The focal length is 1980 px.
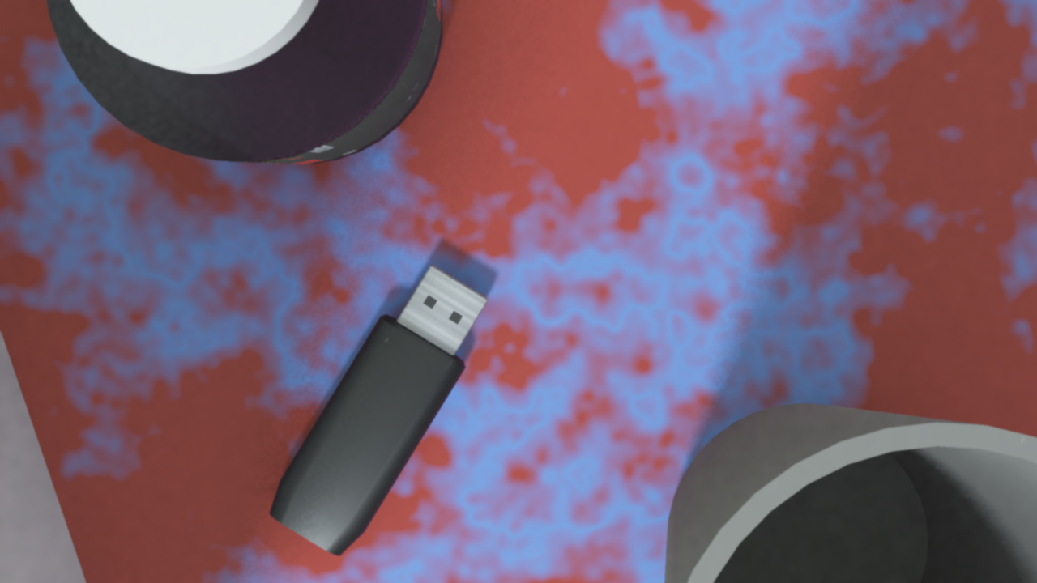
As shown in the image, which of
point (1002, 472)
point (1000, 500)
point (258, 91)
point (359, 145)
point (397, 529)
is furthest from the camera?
point (397, 529)

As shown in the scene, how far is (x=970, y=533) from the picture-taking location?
1.090ft

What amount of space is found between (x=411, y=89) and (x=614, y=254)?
61 millimetres

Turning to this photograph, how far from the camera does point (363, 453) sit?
0.351 metres

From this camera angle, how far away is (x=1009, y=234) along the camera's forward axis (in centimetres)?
35.9

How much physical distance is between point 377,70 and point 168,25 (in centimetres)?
4.3

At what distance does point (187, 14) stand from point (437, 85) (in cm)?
13.6

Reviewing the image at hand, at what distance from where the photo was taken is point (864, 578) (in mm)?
358

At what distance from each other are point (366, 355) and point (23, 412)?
0.207 ft

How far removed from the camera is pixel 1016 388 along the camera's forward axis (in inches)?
14.20

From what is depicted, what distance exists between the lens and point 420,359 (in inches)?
13.77

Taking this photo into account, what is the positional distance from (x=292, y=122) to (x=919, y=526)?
0.157m

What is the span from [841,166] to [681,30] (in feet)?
0.124

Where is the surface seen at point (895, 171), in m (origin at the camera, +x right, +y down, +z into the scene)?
(0.068, -0.022, 0.358)

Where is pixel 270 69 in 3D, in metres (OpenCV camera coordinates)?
(-0.030, -0.027, 0.243)

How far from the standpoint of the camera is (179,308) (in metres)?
0.358

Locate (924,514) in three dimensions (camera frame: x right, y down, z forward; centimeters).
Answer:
(7.3, 4.0, 35.8)

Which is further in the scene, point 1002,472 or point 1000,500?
point 1000,500

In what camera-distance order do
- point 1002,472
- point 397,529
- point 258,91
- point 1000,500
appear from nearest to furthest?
point 258,91 < point 1002,472 < point 1000,500 < point 397,529

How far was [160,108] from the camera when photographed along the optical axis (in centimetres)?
25.3

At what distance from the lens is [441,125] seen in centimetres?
35.7

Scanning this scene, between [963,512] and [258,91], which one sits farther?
[963,512]
